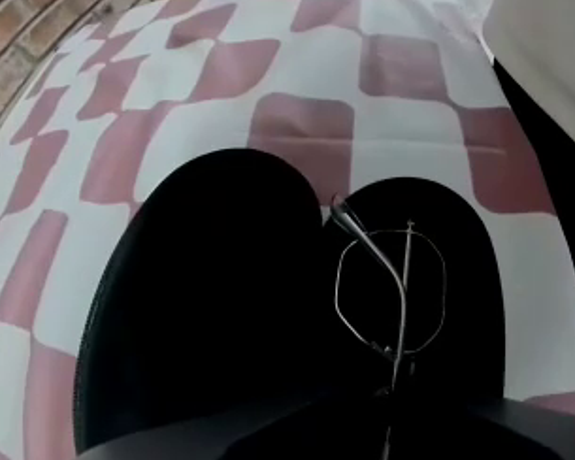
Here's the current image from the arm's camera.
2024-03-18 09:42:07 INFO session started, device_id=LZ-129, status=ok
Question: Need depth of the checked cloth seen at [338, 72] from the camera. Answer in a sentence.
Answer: Judging by eye, the checked cloth seen at [338, 72] is 20.1 centimeters from the camera.

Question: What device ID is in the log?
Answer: The device ID is LZ-129.

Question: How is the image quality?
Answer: The image is rather soft, and the darkest areas show little detail.

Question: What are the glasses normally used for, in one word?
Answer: Seeing

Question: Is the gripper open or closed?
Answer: It can't be clearly told from this photo whether the gripper is open or closed.

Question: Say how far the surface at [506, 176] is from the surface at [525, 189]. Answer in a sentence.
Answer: The surface at [506, 176] and the surface at [525, 189] sit about 1.5 centimeters from each other.

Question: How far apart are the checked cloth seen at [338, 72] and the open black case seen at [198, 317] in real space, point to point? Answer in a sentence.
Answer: The 3D distance between the checked cloth seen at [338, 72] and the open black case seen at [198, 317] comes to 19.0 centimeters.

